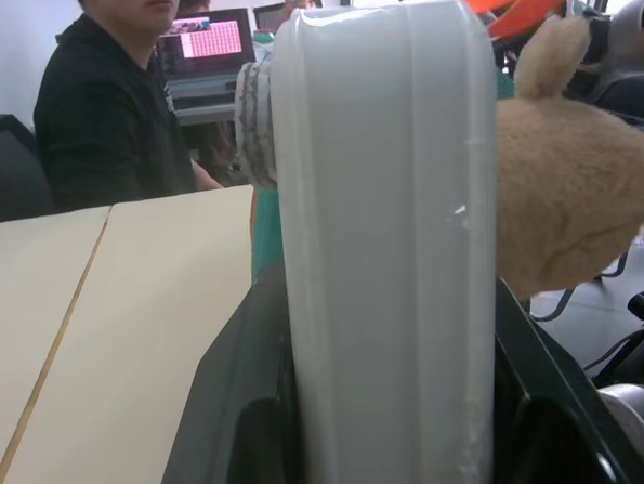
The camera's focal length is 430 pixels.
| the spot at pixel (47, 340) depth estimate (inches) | 16 |
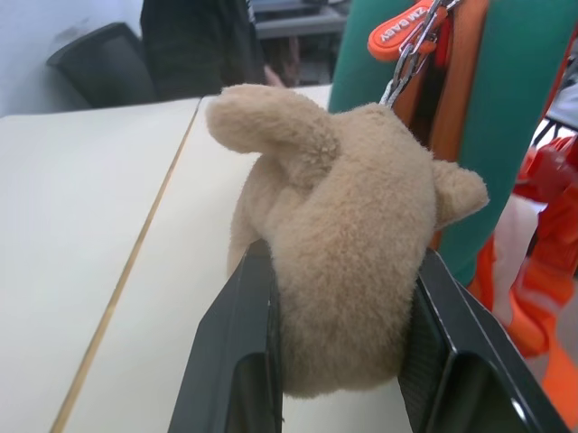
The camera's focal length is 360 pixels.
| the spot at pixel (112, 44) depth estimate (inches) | 35 |
